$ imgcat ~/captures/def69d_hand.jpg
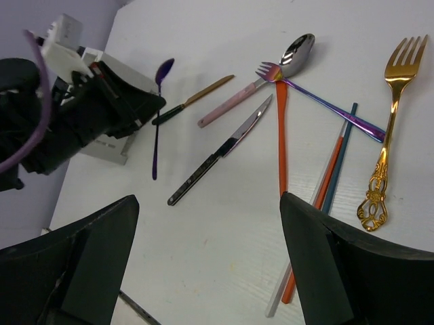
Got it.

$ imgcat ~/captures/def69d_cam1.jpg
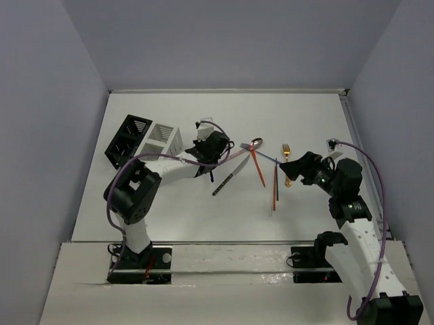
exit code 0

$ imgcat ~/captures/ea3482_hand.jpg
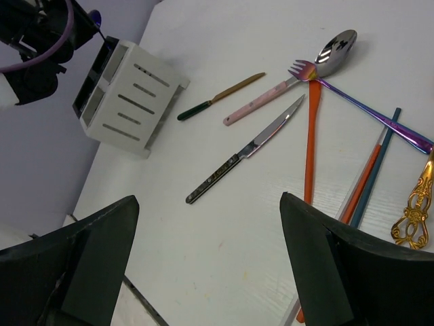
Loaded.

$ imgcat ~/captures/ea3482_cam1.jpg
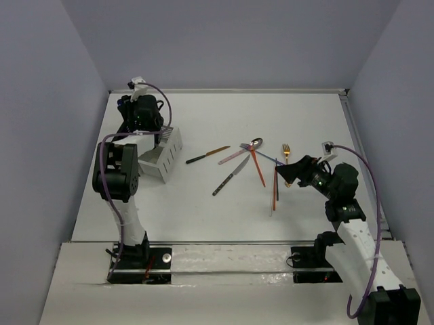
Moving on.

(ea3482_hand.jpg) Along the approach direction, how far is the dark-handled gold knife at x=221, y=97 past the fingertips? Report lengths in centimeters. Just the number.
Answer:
29.5
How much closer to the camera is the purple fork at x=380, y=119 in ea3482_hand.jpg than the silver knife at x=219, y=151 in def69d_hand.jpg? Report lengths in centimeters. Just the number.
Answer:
13.1
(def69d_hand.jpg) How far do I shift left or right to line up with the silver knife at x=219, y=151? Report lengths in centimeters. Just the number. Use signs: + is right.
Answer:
0.9
